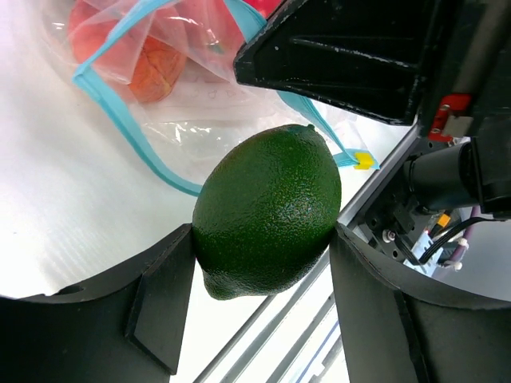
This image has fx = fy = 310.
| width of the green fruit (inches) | 2.6 |
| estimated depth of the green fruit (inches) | 4.8 |
